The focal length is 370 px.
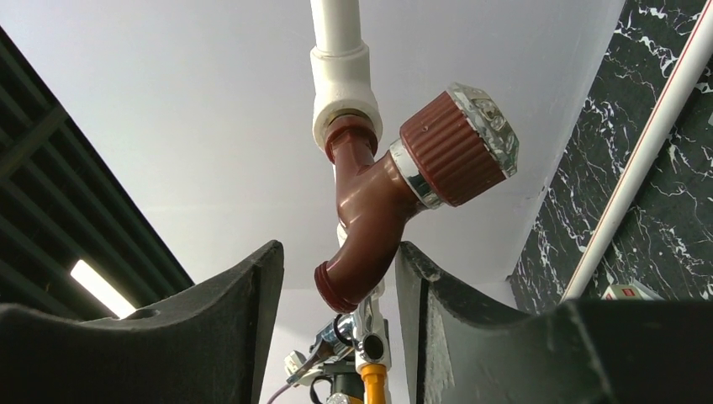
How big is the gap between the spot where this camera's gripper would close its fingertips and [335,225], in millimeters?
765

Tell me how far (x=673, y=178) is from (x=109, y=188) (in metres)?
2.609

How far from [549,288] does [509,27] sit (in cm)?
54.1

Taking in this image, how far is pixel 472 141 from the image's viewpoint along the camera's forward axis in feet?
0.364

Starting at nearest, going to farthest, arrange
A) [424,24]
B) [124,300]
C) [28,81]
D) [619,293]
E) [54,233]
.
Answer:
[619,293] → [424,24] → [28,81] → [54,233] → [124,300]

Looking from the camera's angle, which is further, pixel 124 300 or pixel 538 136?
pixel 124 300

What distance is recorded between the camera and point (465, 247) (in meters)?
0.969

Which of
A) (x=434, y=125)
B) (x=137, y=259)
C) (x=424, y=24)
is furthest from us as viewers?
(x=137, y=259)

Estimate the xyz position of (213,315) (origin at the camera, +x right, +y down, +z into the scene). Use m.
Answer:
(-0.030, 0.023, 0.076)

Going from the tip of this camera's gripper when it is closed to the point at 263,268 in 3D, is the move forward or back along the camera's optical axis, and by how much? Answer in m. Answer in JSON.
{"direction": "back", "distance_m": 0.034}

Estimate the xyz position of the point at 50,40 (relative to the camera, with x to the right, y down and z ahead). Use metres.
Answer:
(-0.507, -0.273, 0.597)

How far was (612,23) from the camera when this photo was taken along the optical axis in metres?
0.541

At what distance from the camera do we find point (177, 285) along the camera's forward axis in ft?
9.918

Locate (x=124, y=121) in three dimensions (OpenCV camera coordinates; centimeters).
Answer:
(-45.9, -16.6, 71.1)

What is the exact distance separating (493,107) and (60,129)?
238.0 centimetres

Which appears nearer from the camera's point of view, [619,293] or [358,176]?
[358,176]

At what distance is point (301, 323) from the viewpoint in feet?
3.536

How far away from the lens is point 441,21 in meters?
0.567

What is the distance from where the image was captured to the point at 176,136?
733 millimetres

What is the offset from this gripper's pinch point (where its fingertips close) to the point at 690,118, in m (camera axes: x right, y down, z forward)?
(0.388, -0.117, 0.262)

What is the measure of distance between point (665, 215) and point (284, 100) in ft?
1.958

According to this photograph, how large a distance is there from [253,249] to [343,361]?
53.8 cm

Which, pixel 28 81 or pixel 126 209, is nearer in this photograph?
pixel 28 81

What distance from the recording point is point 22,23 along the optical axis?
1.898 feet

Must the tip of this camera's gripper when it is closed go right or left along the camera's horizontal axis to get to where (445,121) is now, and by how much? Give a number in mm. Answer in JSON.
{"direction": "right", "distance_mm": 36}

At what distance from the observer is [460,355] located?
6.1cm

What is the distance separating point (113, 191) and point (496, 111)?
264.7 cm
